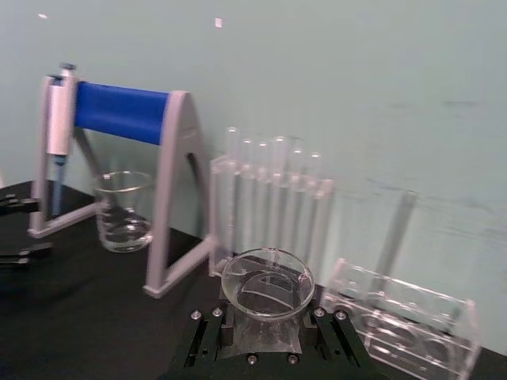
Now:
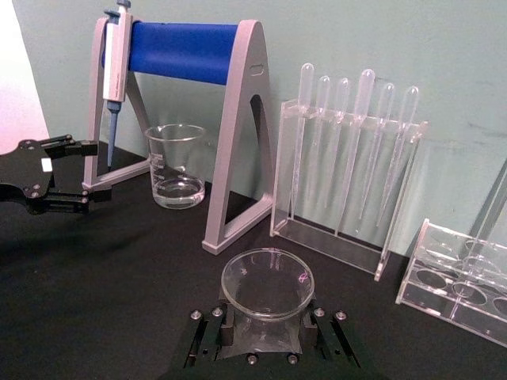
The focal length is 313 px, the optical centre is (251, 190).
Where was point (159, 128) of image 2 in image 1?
[107, 176]
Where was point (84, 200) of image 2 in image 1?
[23, 260]
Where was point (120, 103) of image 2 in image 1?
[65, 156]
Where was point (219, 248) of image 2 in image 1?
[161, 292]
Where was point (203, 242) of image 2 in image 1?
[145, 287]
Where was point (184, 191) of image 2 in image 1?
[133, 233]
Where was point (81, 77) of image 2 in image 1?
[29, 120]
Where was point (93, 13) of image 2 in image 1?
[41, 63]
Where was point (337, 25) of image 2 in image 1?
[259, 93]
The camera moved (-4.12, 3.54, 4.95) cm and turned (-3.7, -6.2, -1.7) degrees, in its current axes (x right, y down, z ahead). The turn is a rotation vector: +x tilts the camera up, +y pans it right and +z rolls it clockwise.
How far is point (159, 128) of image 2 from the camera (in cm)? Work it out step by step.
In image 1: (107, 176)
Lens distortion: small
Without the rotation = (107, 176) rotated by (3.7, 6.2, 1.7) degrees = (146, 153)
Parallax in y = 153 - 128 = 25 px
Pixels from centre = 153 - 190 = -37 px
Depth = (focal length * move down - pixels from centre * move ahead) / parallax = (313 * 3.54 - (-37) * 4.95) / 25 = (1108.02 - (-183.15)) / 25 = 1291.17 / 25 = 51.6 cm
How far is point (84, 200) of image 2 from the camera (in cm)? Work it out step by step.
In image 1: (23, 260)
Lens distortion: small
Without the rotation = (23, 260) rotated by (3.7, 6.2, 1.7) degrees = (72, 229)
Parallax in y = 229 - 200 = 29 px
Pixels from centre = 229 - 190 = 39 px
Depth = (focal length * move down - pixels from centre * move ahead) / parallax = (313 * 3.54 - 39 * 4.95) / 29 = (1108.02 - 193.05) / 29 = 914.97 / 29 = 31.6 cm
